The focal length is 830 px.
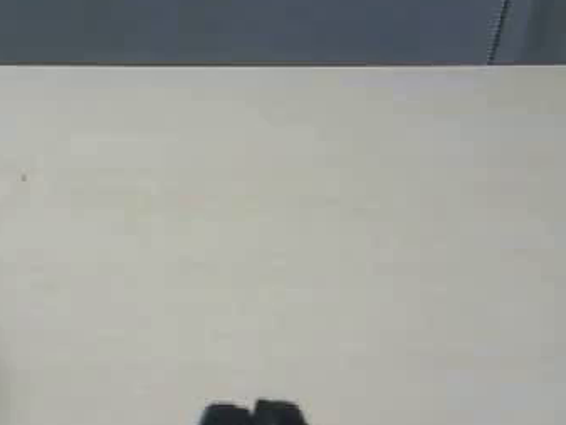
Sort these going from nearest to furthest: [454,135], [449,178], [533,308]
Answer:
[533,308] < [449,178] < [454,135]

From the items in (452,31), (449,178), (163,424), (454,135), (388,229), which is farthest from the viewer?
(452,31)

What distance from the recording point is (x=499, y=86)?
2.265ft

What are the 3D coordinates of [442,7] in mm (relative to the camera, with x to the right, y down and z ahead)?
(185, -237, 980)

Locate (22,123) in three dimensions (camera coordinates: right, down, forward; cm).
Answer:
(-18.2, -6.2, 57.6)

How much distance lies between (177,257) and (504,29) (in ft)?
2.270

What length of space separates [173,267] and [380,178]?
0.551 feet

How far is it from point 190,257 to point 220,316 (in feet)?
0.173

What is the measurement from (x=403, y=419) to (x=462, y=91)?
376 millimetres

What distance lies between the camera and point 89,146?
555mm

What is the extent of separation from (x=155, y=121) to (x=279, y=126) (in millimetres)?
90

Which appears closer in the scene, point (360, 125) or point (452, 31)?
point (360, 125)

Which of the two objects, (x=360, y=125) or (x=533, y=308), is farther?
(x=360, y=125)

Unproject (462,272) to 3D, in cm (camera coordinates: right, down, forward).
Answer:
(10.0, 3.4, 46.5)

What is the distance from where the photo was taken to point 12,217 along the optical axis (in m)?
0.477

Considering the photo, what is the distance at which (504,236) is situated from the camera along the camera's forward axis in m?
0.500

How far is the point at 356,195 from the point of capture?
20.78 inches

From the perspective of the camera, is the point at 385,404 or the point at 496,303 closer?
the point at 385,404

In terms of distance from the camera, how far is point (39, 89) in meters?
0.625

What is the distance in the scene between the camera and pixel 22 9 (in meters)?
0.858

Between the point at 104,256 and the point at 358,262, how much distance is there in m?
0.141

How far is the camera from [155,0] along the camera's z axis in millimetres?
888

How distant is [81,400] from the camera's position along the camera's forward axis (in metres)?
0.361
